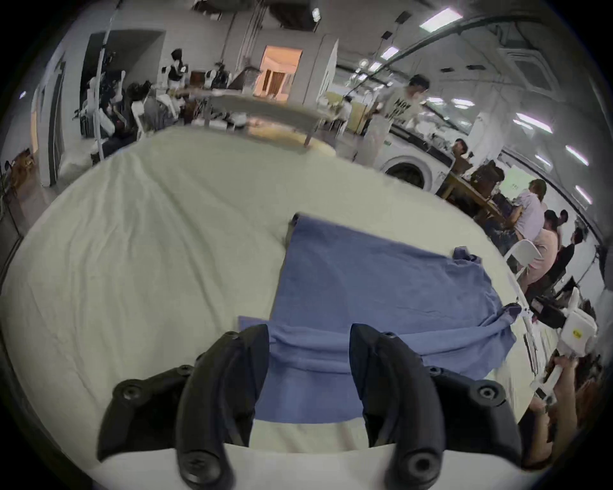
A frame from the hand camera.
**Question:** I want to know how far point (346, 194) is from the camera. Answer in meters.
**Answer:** 0.496

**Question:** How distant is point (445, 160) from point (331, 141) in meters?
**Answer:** 3.669

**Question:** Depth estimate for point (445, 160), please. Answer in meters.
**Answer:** 0.968

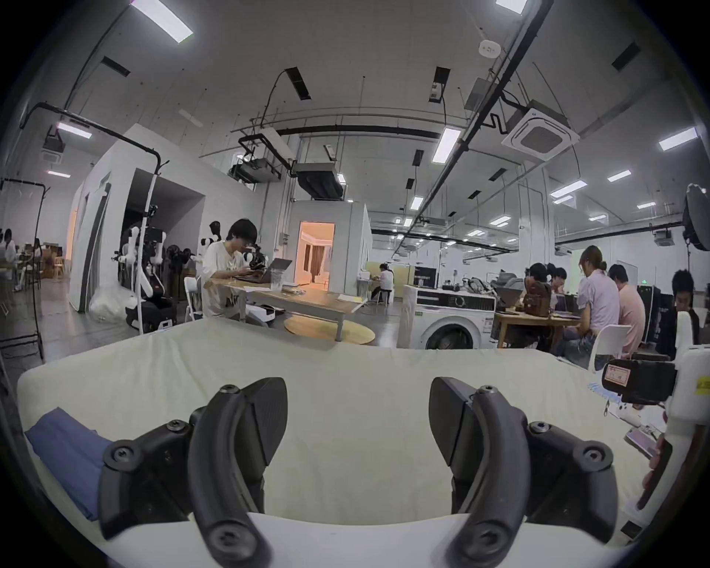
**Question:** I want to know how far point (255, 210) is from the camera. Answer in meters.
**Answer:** 5.572

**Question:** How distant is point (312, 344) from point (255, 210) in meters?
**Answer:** 5.950

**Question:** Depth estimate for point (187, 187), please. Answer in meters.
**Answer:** 3.163

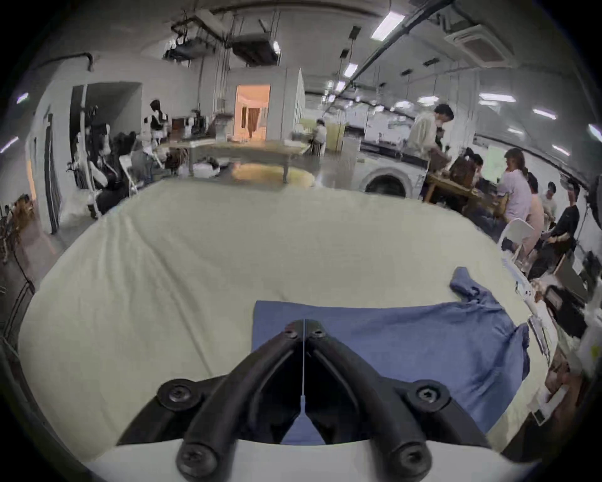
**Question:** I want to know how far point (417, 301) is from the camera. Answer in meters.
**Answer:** 0.306

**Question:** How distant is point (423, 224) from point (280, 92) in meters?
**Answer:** 5.977

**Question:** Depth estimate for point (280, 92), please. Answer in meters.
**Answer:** 4.308

